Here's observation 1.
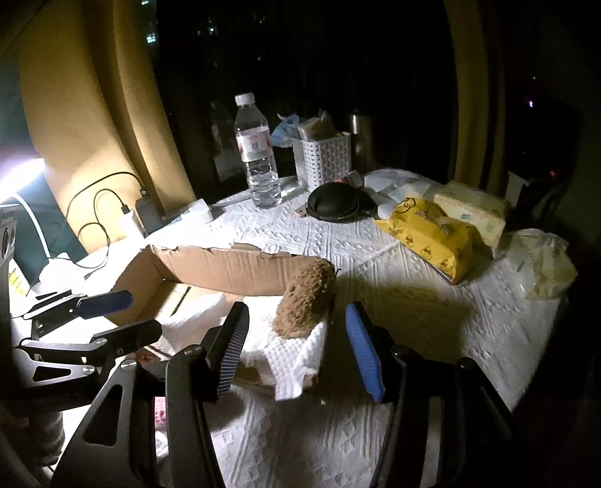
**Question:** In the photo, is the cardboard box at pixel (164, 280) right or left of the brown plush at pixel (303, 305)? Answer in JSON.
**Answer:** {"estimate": "left"}

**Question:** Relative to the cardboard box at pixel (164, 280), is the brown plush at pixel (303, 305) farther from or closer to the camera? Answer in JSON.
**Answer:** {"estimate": "closer"}

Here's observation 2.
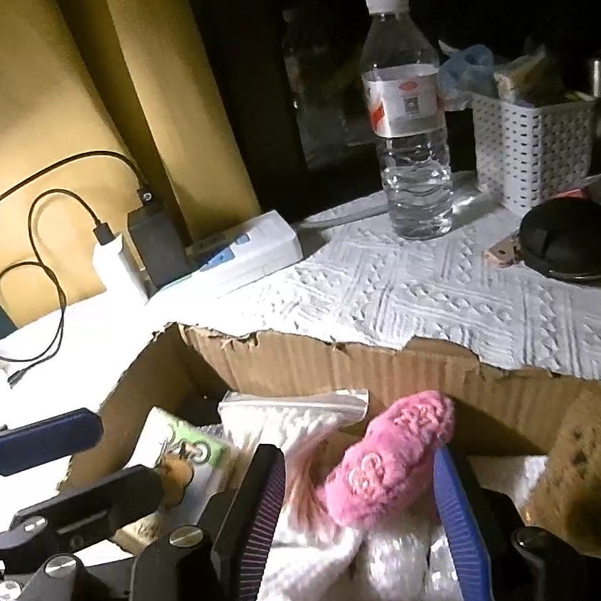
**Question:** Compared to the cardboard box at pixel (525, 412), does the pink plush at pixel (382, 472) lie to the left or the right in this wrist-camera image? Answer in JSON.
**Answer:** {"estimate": "left"}

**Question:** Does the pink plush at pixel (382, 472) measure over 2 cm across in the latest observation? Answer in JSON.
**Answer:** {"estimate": true}

